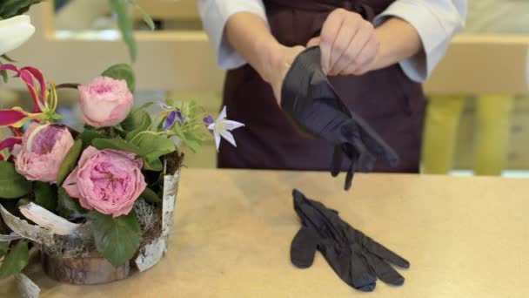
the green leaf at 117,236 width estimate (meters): 0.05
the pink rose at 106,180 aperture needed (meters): 0.09
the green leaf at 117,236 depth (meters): 1.11
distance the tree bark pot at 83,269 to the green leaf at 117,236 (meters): 0.10
